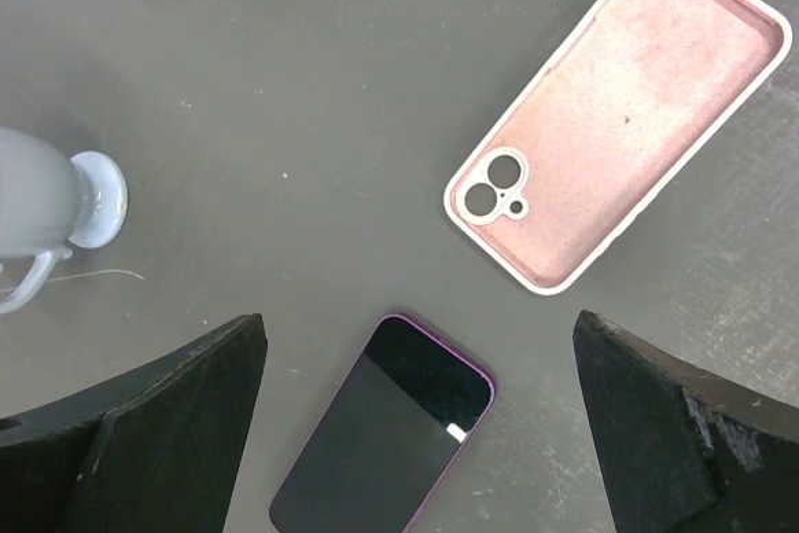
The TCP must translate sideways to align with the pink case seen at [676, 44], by 11.2 centimeters to the right.
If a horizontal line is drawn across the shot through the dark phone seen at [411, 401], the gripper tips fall above it.
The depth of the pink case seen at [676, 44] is 23.2 centimeters.
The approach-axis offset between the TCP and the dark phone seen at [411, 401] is 4.0 centimeters.
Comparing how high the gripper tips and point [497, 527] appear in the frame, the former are higher.
